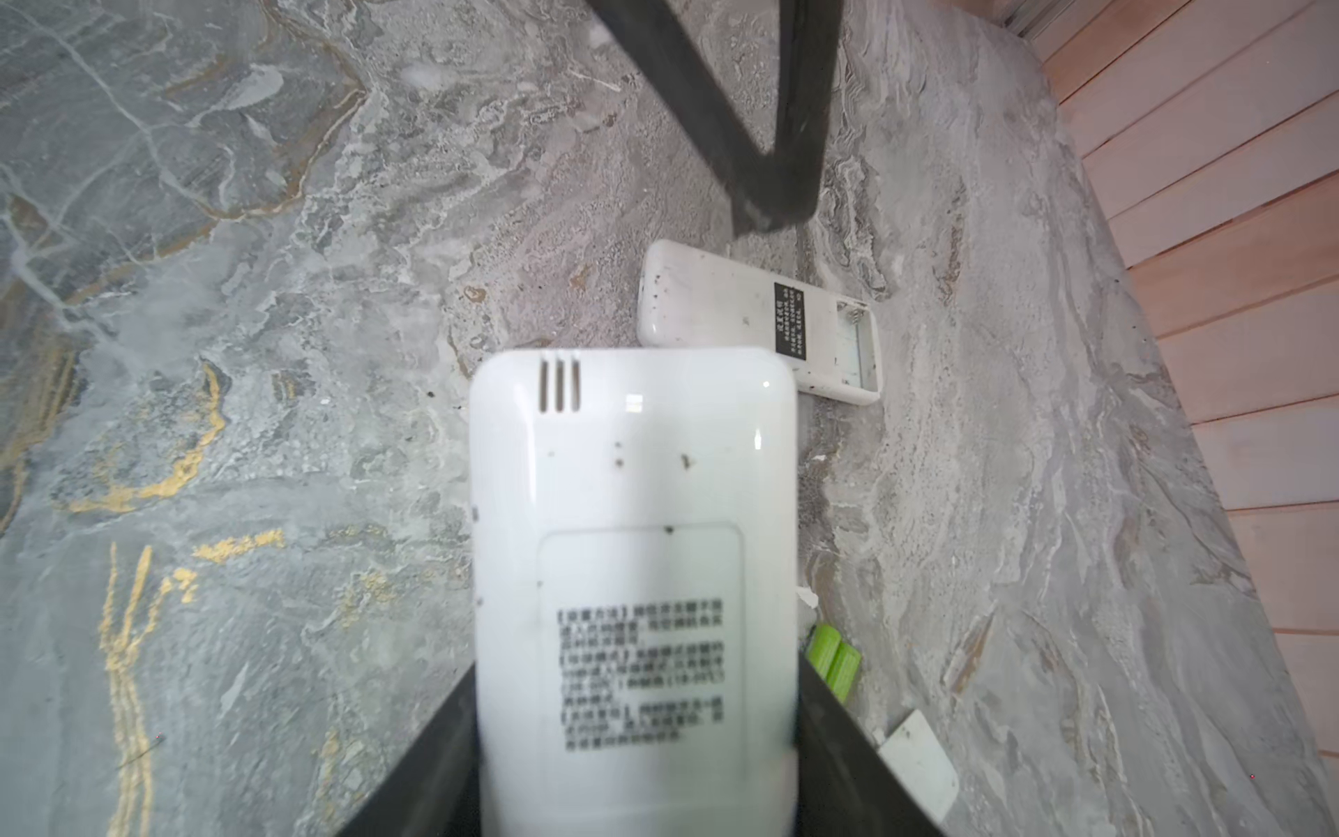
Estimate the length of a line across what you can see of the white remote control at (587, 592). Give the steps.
True size ~ 5.0 cm
Edge pixels: (473, 594), (796, 591)
Apparent size = sqrt((796 - 473)**2 + (594 - 591)**2) = 323 px
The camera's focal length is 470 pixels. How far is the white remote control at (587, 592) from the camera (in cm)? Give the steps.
Distance from the camera = focal length * true size / apparent size = 470 * 5.0 / 323 = 7.3 cm
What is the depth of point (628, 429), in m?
0.07
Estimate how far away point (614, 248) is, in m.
0.23
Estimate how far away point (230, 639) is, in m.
0.14
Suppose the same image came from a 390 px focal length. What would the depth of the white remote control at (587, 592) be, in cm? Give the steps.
Distance from the camera = focal length * true size / apparent size = 390 * 5.0 / 323 = 6.0 cm
